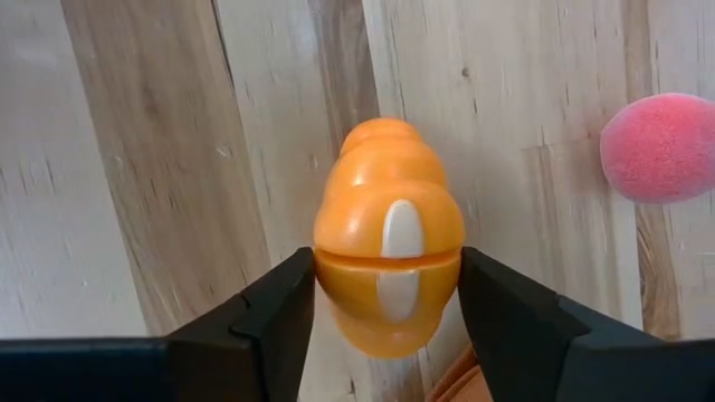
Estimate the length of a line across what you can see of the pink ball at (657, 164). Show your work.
Real size ≈ 3.3 cm
Opposite edges: (657, 95), (657, 202)
Size in pixels = 202 − 95 = 107 px
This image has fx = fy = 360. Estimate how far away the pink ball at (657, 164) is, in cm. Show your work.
Distance from the camera = focal length × real size ÷ size in pixels = 360 × 3.3 ÷ 107 = 11.1 cm
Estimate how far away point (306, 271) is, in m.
0.09
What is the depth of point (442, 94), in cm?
12.0
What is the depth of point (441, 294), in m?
0.09
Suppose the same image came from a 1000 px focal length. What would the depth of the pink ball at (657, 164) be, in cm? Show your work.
Distance from the camera = focal length × real size ÷ size in pixels = 1000 × 3.3 ÷ 107 = 30.8 cm
